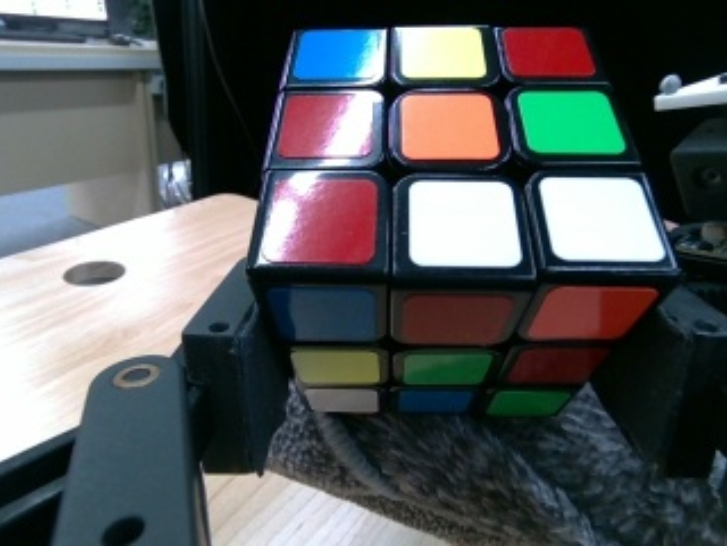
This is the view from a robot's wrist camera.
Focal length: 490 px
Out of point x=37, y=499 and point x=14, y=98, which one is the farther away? Point x=14, y=98, I'd say.
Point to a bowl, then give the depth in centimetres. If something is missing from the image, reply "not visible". not visible
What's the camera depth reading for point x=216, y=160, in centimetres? The depth is 146.4 cm.
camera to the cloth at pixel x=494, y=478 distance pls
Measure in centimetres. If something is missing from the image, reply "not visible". The camera is 12.6 cm from the cloth at pixel x=494, y=478.
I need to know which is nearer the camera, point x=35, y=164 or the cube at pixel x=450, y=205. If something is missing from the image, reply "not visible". The cube at pixel x=450, y=205 is the nearer one.
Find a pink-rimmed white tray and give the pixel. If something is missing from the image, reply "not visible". not visible
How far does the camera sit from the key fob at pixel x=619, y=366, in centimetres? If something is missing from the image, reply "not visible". not visible
